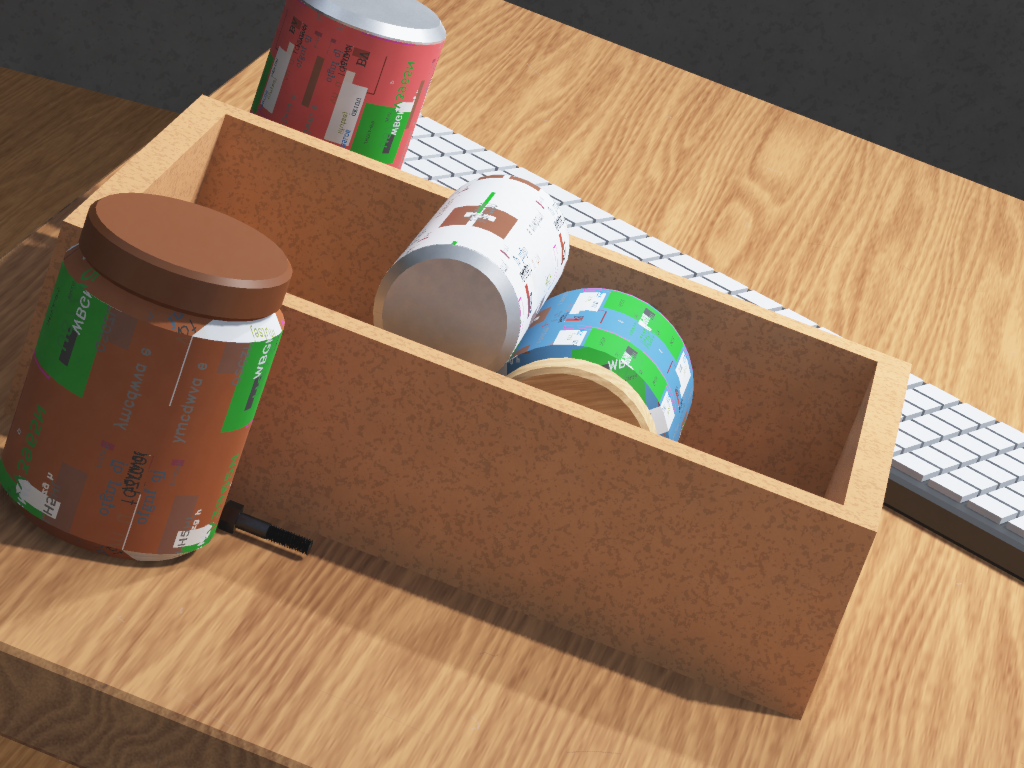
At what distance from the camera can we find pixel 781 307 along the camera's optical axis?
166.5cm

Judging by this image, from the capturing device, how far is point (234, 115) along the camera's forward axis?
1.45 m

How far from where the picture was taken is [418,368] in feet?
4.17

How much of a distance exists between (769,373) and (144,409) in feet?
1.10

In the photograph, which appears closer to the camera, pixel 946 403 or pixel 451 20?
pixel 946 403

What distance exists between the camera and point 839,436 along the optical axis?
4.754ft

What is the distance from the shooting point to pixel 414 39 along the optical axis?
1475 millimetres

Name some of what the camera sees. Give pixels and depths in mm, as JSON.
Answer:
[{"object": "jar", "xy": [146, 377], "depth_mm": 1191}, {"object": "bolt", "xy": [260, 528], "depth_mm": 1267}]

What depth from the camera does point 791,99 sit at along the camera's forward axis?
493.9 centimetres

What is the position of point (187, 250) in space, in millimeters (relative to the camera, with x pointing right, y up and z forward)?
(-105, 43, 1199)

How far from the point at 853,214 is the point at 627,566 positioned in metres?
0.66

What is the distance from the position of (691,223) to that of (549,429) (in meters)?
0.54

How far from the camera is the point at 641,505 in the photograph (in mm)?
1272

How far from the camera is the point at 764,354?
144.4 centimetres

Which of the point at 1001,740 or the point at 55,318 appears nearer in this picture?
the point at 55,318

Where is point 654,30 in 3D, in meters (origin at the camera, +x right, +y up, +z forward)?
(0.188, 0.466, 4.863)

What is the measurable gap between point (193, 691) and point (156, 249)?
0.479 ft

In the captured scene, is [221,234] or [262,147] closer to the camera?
[221,234]
